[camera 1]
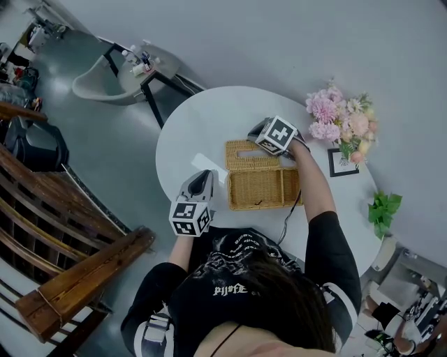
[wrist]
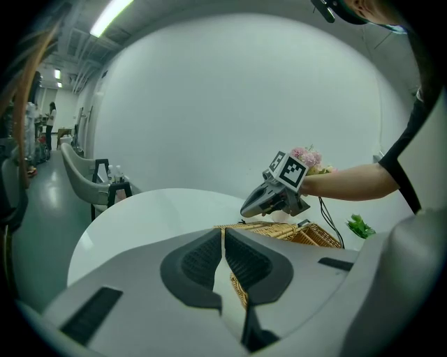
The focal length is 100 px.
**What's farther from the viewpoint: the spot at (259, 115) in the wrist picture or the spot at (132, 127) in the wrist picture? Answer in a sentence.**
Measured from the camera, the farther of the spot at (259, 115) in the wrist picture and the spot at (132, 127) in the wrist picture is the spot at (132, 127) in the wrist picture.

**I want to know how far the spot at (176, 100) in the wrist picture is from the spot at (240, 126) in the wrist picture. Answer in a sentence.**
The distance separating the spot at (176, 100) in the wrist picture and the spot at (240, 126) in the wrist picture is roughly 18 inches.

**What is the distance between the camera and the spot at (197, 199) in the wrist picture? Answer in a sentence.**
From the look of it, the spot at (197, 199) in the wrist picture is 15 inches from the camera.

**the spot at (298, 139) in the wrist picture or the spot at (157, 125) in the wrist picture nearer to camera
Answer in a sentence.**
Of the spot at (298, 139) in the wrist picture and the spot at (157, 125) in the wrist picture, the lower depth value goes to the spot at (298, 139) in the wrist picture.

